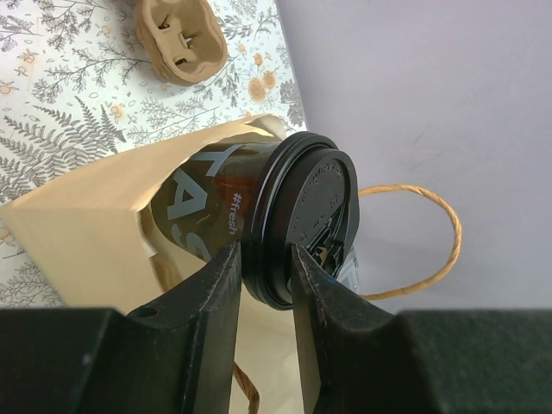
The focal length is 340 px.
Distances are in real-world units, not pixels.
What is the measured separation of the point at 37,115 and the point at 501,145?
2.056 ft

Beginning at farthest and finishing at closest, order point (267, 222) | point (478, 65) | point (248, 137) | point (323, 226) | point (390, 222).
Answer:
point (390, 222), point (478, 65), point (248, 137), point (323, 226), point (267, 222)

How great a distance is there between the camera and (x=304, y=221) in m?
0.151

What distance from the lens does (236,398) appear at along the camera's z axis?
0.872ft

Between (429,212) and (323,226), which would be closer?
(323,226)

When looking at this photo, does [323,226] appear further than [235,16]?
No

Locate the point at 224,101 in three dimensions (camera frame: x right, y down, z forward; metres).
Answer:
(-0.070, -0.170, 0.528)

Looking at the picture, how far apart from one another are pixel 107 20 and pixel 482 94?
53.4 centimetres

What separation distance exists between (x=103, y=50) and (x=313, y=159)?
0.366 meters

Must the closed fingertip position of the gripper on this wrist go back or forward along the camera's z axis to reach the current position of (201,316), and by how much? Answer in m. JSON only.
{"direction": "back", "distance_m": 0.080}

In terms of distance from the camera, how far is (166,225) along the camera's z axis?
0.203 meters

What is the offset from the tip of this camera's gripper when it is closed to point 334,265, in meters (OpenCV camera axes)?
(0.036, 0.011, 0.029)

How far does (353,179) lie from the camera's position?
0.180m

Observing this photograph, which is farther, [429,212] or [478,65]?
[429,212]

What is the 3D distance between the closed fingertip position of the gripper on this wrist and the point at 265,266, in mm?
9

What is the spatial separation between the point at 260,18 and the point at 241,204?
0.549 m

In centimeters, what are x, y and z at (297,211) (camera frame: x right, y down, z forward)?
(1.2, 0.1, 14.2)

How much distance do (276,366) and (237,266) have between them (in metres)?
0.204

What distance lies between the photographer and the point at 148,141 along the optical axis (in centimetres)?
43.5

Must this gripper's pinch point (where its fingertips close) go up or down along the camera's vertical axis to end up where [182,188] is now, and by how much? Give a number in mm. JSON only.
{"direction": "up", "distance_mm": 30}

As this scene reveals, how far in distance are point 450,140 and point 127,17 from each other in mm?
518

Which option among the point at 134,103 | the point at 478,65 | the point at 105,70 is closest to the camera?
the point at 105,70

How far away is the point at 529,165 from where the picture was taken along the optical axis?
0.508 meters

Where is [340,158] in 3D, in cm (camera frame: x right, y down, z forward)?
(3.4, -2.5, 16.4)

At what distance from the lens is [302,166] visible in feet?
0.477

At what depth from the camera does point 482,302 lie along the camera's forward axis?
645 millimetres

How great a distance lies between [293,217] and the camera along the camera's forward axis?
0.139 meters
